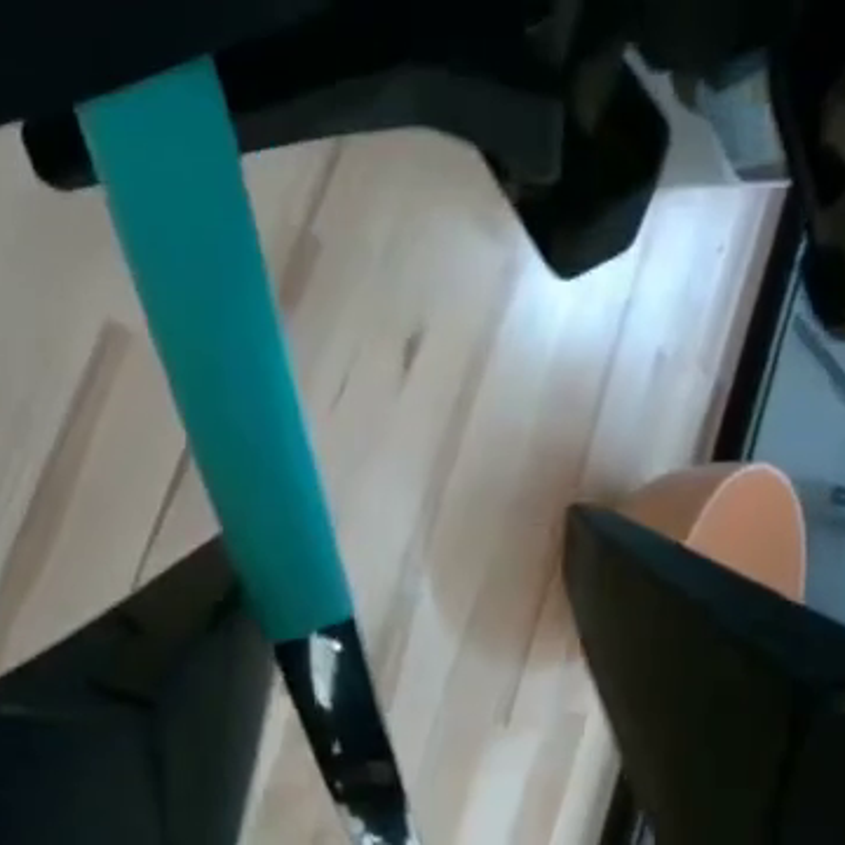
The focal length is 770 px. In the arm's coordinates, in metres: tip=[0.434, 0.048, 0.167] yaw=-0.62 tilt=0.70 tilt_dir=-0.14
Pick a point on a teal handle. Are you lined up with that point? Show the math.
Teal handle: pixel (219, 353)
Where the gripper would land, going straight down: (81, 448)
Gap right in the image ≈ -0.040 m, after correcting for the viewing angle (in raw pixels, the point is right of the landing spot)
Gap up in the image ≈ 0.027 m
Image right, in the arm's axes = (cos(yaw), sin(yaw)) = (cos(-0.62), sin(-0.62)) = (0.814, -0.581)
Image up, in the arm's axes = (-sin(yaw), cos(yaw)) = (0.581, 0.814)
Move = gap right * image right + gap up * image up = -0.040 * (0.814, -0.581) + 0.027 * (0.581, 0.814) = (-0.017, 0.045) m
Target = tip + move = (0.434, 0.048) + (-0.017, 0.045) = (0.417, 0.093) m
Distance to move = sqrt((-0.017)^2 + 0.045^2) = 0.048 m
Lined up (within 0.02 m)? 0.048 >= 0.02, so no
